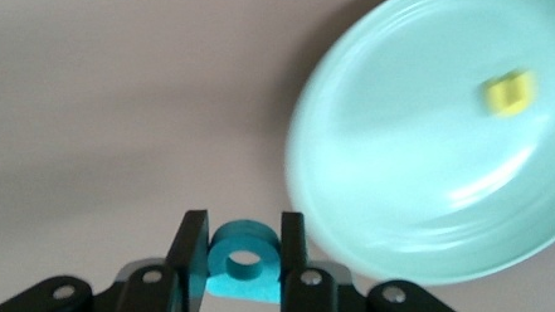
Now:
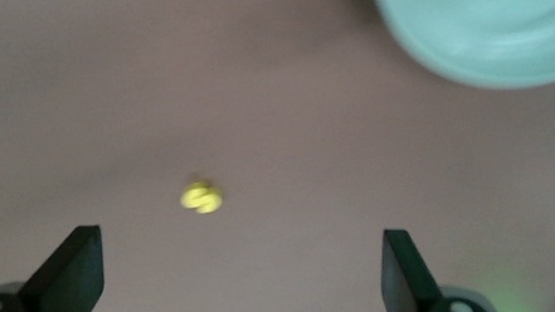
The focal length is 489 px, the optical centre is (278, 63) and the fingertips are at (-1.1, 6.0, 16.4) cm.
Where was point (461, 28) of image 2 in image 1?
[375, 215]
